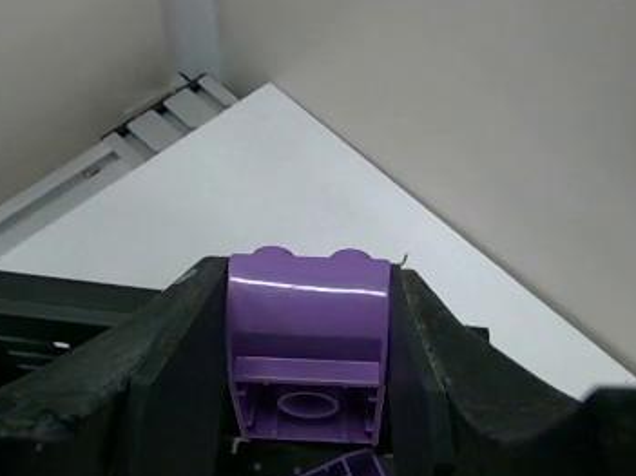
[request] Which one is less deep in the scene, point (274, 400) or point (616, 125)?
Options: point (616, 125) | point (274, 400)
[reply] point (274, 400)
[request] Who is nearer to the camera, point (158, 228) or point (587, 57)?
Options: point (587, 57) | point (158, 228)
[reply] point (587, 57)
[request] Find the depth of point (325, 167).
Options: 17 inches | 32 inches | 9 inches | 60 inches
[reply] 17 inches
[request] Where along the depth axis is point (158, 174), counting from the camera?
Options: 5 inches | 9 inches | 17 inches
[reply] 17 inches
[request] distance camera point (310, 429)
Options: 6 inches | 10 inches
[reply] 6 inches
